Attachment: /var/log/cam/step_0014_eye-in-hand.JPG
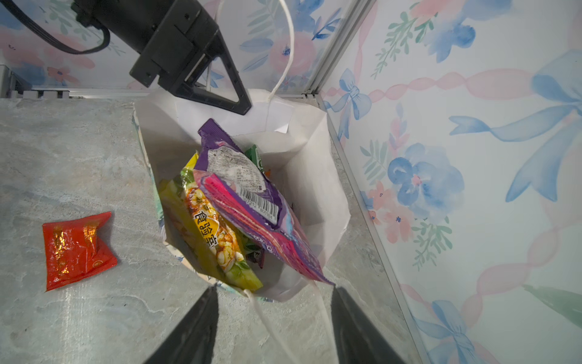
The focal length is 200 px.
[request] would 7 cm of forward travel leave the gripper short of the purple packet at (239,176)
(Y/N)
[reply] Y.
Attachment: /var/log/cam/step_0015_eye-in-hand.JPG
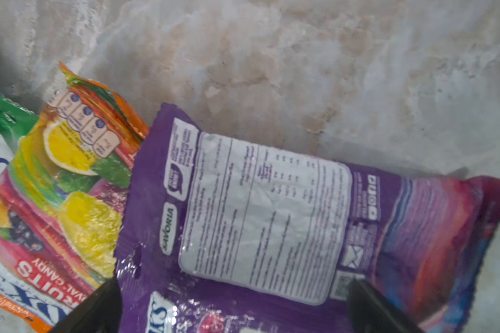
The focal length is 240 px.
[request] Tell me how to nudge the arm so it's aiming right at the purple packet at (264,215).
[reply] Right: 1.2 cm, then up: 2.7 cm.
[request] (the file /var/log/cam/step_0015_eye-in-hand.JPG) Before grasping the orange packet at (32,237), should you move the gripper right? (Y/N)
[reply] N.
